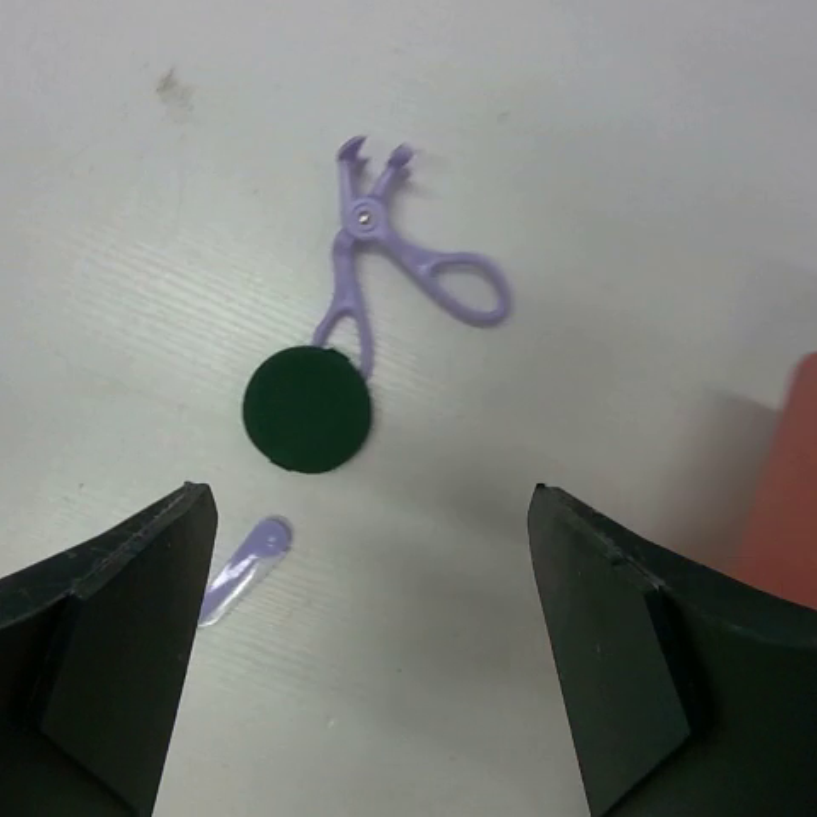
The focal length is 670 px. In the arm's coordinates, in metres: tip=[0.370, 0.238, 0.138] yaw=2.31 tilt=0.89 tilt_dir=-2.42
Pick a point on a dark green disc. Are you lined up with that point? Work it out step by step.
Dark green disc: at (308, 411)
Spot straight below the gripper: (368, 468)
Error right in the picture ≈ -0.024 m
Error up in the picture ≈ 0.024 m
Picture right, in the arm's axes = (cos(yaw), sin(yaw)) = (cos(2.31), sin(2.31)) = (-0.674, 0.739)
Picture up, in the arm's axes = (-sin(yaw), cos(yaw)) = (-0.739, -0.674)
Move = error right * picture right + error up * picture up = -0.024 * (-0.674, 0.739) + 0.024 * (-0.739, -0.674) = (-0.002, -0.034) m
Goal = tip + move = (0.370, 0.238) + (-0.002, -0.034) = (0.368, 0.204) m
Distance to move = sqrt((-0.002)^2 + (-0.034)^2) = 0.034 m
Lined up (within 0.02 m)? 0.034 >= 0.02, so no
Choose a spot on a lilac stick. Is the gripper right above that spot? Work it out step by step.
Lilac stick: at (247, 571)
Spot straight below the gripper: (368, 468)
Error right in the picture ≈ -0.050 m
Error up in the picture ≈ -0.042 m
Picture right, in the arm's axes = (cos(yaw), sin(yaw)) = (cos(2.31), sin(2.31)) = (-0.674, 0.739)
Picture up, in the arm's axes = (-sin(yaw), cos(yaw)) = (-0.739, -0.674)
Move = error right * picture right + error up * picture up = -0.050 * (-0.674, 0.739) + (-0.042) * (-0.739, -0.674) = (0.065, -0.009) m
Goal = tip + move = (0.370, 0.238) + (0.065, -0.009) = (0.435, 0.229) m
Distance to move = sqrt(0.065^2 + (-0.009)^2) = 0.066 m
Lined up (within 0.02 m)? 0.066 >= 0.02, so no
